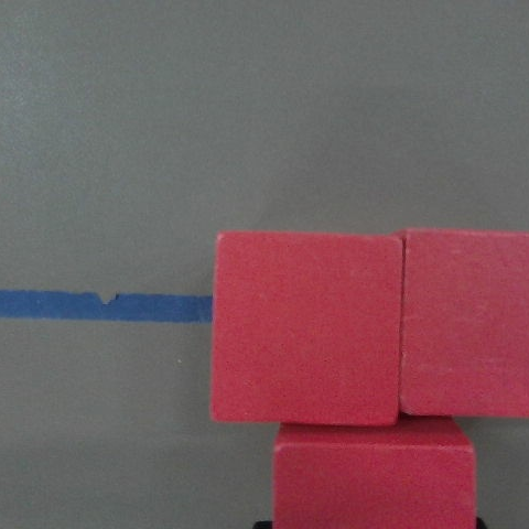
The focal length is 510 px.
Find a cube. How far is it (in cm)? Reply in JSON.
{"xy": [406, 474], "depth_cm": 13.3}
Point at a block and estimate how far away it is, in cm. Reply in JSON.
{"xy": [305, 352], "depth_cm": 14.0}
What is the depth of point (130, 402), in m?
0.185
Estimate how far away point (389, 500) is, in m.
0.132
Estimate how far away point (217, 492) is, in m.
0.186
